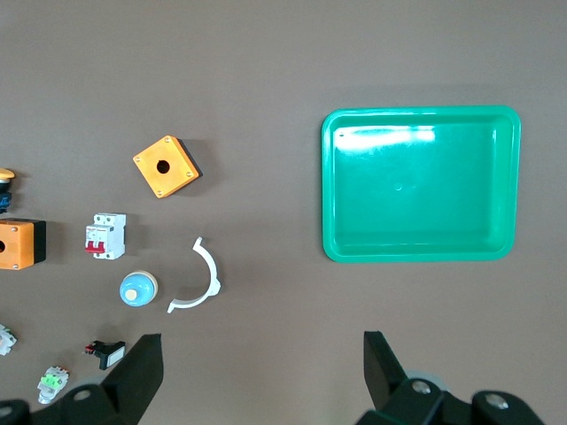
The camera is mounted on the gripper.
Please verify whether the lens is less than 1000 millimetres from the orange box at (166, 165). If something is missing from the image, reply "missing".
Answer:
yes
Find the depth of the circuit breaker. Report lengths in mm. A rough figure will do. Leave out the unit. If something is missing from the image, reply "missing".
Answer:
568
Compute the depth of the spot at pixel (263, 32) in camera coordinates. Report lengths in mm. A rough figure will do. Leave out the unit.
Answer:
583
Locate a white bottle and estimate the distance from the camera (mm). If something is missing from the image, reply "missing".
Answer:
missing
